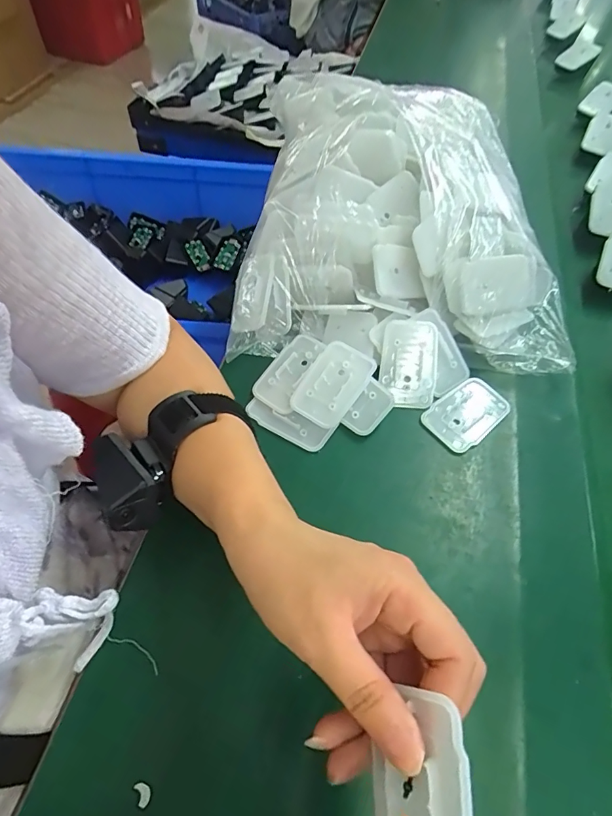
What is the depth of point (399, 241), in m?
0.366
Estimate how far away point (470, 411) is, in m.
0.354
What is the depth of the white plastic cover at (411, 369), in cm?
36.3
